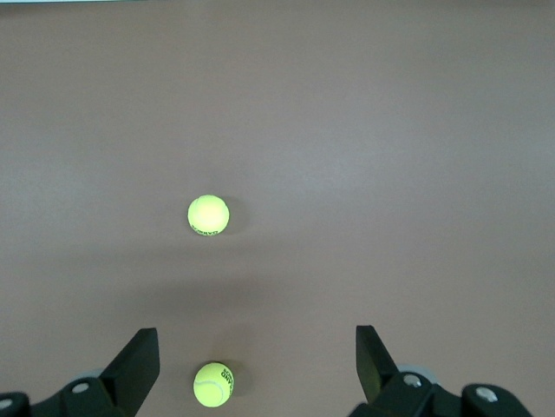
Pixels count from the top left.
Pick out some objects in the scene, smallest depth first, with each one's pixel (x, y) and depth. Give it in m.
- yellow tennis ball: [208, 215]; 0.534 m
- yellow tennis ball: [213, 384]; 0.541 m

